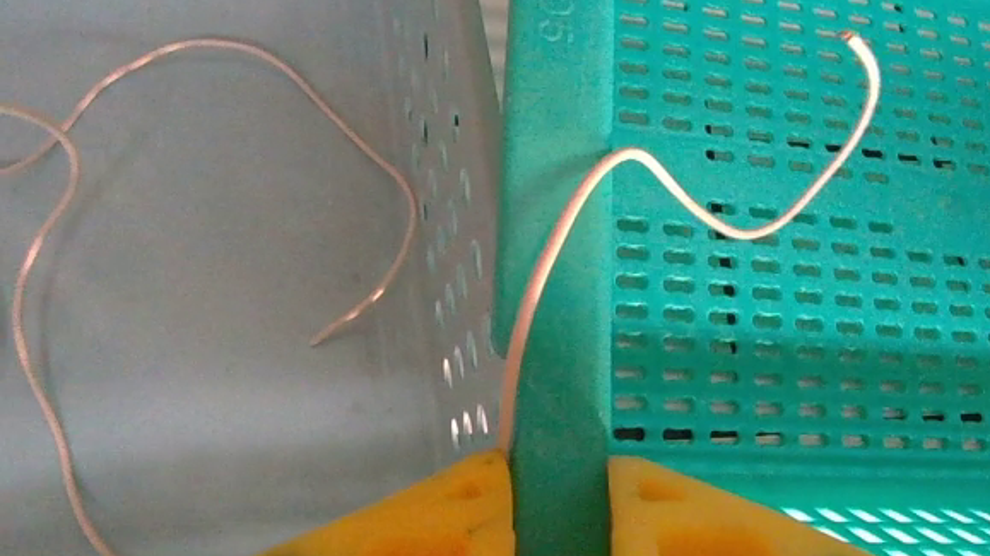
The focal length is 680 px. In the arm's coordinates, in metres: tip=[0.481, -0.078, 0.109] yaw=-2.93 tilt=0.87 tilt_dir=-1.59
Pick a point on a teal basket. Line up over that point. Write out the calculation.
Teal basket: pixel (889, 346)
Spot straight below the gripper: (554, 493)
Gap right in the image ≈ 0.143 m
Gap up in the image ≈ 0.049 m
Image right, in the arm's axes = (cos(yaw), sin(yaw)) = (cos(-2.93), sin(-2.93)) = (-0.978, -0.210)
Image up, in the arm's axes = (-sin(yaw), cos(yaw)) = (0.210, -0.978)
Move = gap right * image right + gap up * image up = 0.143 * (-0.978, -0.210) + 0.049 * (0.210, -0.978) = (-0.130, -0.078) m
New position = tip + move = (0.481, -0.078) + (-0.130, -0.078) = (0.351, -0.156) m
Distance to move = sqrt((-0.130)^2 + (-0.078)^2) = 0.152 m
Lined up already (within 0.02 m)? 0.152 >= 0.02, so no
